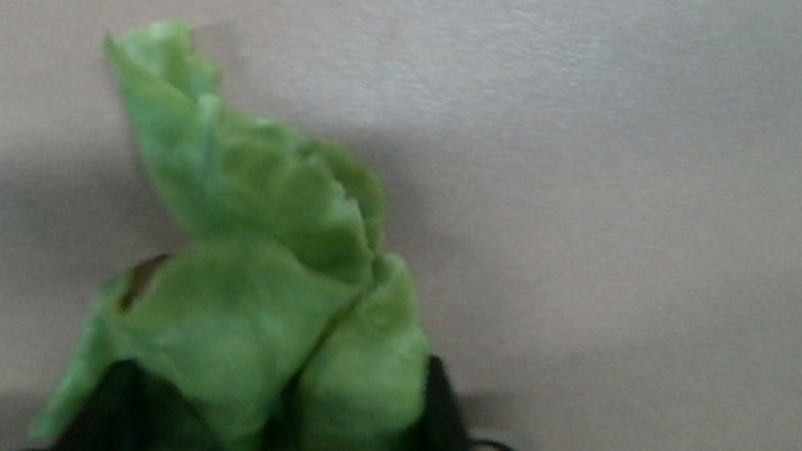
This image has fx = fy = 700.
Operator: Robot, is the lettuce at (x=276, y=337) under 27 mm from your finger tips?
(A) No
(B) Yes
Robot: (A) No
